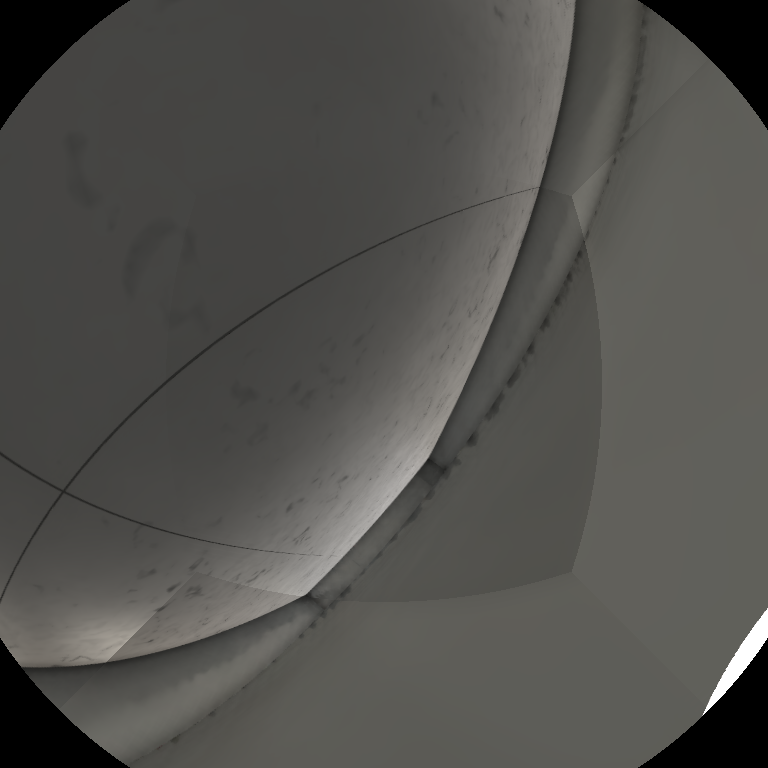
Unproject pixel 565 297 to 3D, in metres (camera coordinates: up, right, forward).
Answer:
(0.103, 0.216, 0.270)

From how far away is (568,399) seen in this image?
0.06 metres

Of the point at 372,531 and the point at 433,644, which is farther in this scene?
the point at 372,531

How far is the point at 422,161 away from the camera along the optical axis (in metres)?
0.16

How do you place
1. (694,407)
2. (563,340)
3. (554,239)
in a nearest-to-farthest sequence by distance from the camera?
(694,407) → (563,340) → (554,239)

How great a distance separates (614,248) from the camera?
0.08 metres

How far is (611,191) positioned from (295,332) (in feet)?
1.17

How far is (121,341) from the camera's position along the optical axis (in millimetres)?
78

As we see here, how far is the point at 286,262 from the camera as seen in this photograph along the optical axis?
132mm

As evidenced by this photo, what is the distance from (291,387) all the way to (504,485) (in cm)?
16.5

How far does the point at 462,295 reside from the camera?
0.41m

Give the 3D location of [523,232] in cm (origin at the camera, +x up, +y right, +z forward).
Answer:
(36.1, 33.2, 53.5)

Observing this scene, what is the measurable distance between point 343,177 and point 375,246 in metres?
0.07

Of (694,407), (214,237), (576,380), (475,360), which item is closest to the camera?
(694,407)

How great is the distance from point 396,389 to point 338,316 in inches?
8.65

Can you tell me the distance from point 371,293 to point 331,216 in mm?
84

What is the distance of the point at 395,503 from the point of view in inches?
61.74

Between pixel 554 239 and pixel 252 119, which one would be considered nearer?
pixel 252 119

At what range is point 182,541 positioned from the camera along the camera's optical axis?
169 mm

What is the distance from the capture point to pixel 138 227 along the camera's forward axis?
0.06 meters

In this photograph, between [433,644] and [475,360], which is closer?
[433,644]

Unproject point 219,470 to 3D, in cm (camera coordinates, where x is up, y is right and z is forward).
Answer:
(-6.4, -12.2, 17.5)

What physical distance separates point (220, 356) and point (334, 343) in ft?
0.32
